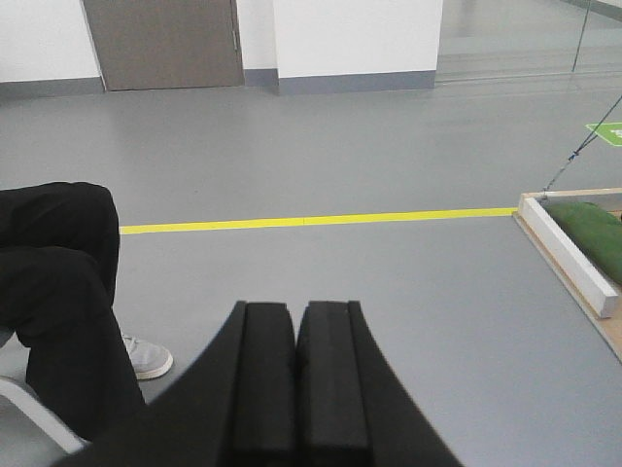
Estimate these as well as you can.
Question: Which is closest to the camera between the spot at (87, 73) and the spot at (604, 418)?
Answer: the spot at (604, 418)

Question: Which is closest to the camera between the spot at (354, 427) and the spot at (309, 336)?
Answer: the spot at (354, 427)

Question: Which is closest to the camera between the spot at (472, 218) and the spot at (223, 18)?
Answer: the spot at (472, 218)

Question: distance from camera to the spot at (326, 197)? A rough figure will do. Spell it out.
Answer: six feet

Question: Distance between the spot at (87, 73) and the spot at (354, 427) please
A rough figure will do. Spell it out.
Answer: eleven feet

